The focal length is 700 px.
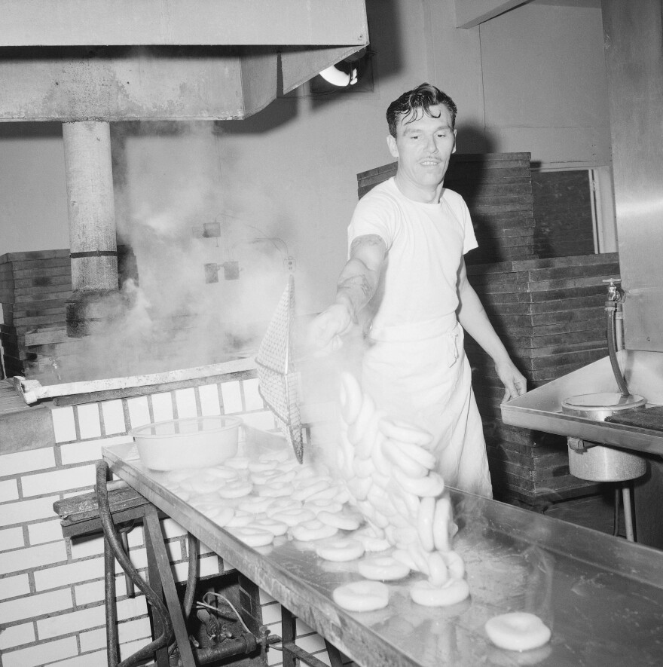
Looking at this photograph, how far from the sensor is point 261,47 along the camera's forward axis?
8.74 ft

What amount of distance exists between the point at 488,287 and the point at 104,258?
2.33 metres

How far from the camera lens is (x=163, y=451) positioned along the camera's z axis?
1975 mm

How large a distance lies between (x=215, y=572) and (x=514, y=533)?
164cm

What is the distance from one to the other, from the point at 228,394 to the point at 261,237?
4534 mm

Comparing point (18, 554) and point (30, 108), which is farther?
point (30, 108)

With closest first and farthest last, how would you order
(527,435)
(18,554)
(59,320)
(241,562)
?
(241,562) → (18,554) → (527,435) → (59,320)

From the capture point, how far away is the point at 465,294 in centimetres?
256

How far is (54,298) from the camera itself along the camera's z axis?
5.83 metres

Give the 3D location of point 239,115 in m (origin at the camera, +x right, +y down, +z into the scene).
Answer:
(-0.40, -0.94, 3.04)

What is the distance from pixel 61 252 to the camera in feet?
19.5

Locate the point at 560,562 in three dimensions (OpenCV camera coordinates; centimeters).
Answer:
(40, 40, 122)

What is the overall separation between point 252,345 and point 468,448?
1462mm

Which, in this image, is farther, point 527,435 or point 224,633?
point 527,435

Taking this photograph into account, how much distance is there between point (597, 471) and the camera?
2.70 metres

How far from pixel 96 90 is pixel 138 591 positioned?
78.6 inches

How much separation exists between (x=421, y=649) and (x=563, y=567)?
0.37 metres

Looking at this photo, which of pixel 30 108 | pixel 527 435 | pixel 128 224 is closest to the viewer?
pixel 30 108

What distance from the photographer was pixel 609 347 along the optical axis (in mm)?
2742

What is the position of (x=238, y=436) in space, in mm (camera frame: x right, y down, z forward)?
(-300, 333, 2268)

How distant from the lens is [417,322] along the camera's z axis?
2.27m

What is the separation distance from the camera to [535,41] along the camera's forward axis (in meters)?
8.02

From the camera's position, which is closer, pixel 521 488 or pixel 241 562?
pixel 241 562
